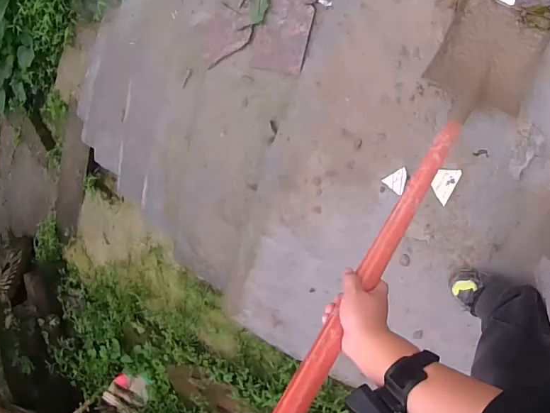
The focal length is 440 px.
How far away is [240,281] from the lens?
1.35 meters

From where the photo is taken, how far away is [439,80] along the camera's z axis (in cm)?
94.2

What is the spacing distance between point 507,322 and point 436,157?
1.383 ft

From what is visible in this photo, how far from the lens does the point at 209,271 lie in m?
1.58

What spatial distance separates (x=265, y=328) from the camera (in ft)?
4.43

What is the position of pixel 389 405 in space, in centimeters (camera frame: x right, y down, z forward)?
(10.3, 20.5, 40.3)

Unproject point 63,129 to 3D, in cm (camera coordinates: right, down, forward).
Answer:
(-184.6, -56.9, 333.5)

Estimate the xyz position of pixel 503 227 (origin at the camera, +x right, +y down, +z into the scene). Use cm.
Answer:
(56.1, 5.9, 97.2)

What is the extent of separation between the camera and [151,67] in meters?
1.84

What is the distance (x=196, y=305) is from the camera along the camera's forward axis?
2825 mm

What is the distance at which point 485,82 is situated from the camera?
0.89 m

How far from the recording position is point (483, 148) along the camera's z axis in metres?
0.96

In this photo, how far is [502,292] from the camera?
89.7 cm
